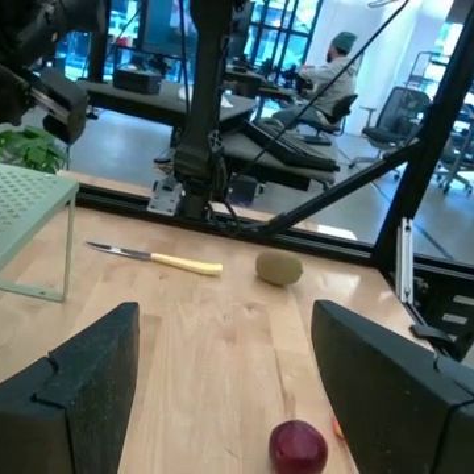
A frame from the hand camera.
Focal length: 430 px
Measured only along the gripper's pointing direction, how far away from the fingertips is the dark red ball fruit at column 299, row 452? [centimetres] 16.6 cm
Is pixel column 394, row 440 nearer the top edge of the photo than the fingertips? no
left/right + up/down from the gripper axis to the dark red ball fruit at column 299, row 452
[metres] 0.082 m right, then 0.220 m down
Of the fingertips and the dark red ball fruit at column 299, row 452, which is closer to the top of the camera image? the fingertips
